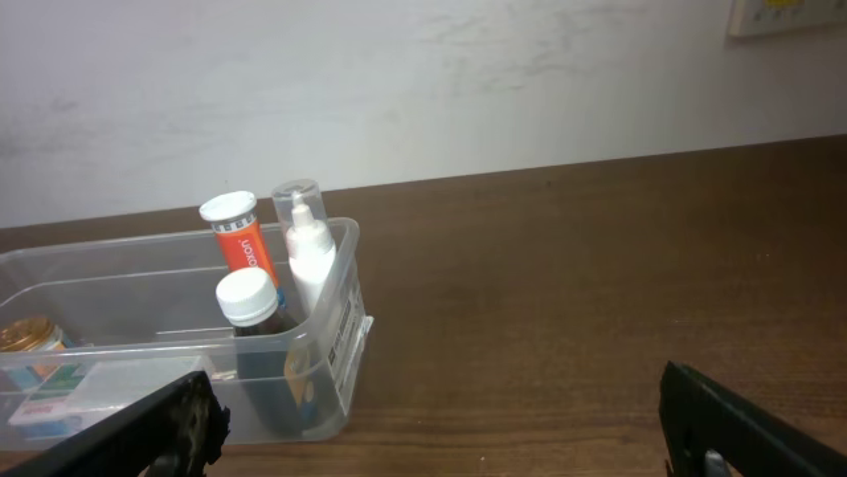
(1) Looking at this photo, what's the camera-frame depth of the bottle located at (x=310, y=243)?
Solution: around 276 millimeters
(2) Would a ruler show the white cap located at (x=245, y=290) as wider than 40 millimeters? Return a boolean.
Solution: false
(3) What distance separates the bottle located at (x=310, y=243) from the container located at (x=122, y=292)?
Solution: around 224 millimeters
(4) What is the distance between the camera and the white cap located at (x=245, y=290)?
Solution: around 233 millimeters
